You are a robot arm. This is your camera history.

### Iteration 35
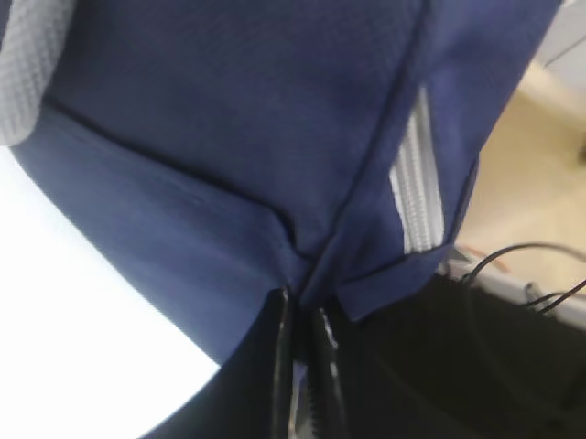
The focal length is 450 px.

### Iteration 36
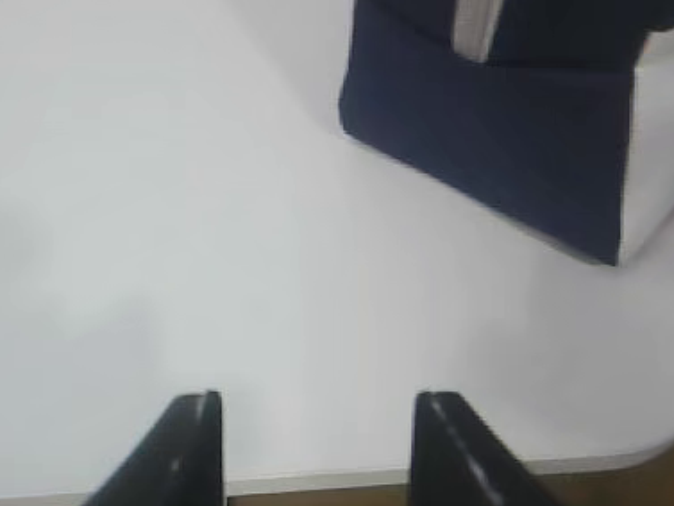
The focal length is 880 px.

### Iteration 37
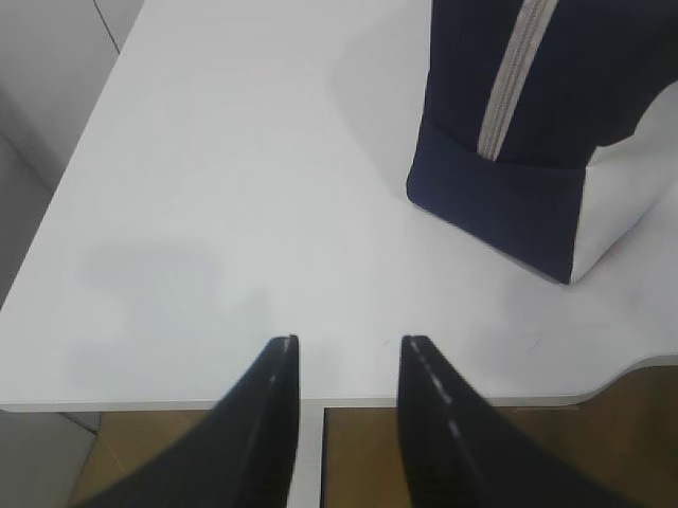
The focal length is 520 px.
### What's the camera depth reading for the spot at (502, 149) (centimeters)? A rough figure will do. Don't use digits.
Twenty-seven centimetres

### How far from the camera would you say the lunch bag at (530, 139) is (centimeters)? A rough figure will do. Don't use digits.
Twenty-six centimetres

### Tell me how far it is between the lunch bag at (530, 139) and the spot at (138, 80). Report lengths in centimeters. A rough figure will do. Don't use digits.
Thirty-eight centimetres

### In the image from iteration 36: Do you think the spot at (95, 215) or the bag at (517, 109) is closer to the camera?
The bag at (517, 109)

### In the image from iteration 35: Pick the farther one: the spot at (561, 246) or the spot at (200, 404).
The spot at (561, 246)

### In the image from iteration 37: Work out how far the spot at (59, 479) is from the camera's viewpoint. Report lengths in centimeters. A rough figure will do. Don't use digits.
Eighty-two centimetres

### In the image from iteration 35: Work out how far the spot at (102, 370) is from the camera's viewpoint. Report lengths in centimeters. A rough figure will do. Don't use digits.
Twenty-four centimetres

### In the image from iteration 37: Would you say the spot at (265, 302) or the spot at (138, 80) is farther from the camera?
The spot at (138, 80)

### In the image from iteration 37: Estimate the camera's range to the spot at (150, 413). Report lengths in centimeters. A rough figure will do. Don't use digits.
Thirty-three centimetres

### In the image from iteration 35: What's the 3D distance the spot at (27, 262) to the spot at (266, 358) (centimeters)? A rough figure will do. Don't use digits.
Twenty-one centimetres

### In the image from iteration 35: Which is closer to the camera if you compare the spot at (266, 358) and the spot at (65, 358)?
The spot at (266, 358)

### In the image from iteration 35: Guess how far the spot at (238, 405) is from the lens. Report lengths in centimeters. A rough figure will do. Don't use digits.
Seven centimetres

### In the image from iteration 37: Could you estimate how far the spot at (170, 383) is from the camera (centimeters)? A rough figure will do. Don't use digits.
Thirty-one centimetres

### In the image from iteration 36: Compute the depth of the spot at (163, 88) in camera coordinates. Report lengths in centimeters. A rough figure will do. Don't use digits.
Thirty-eight centimetres

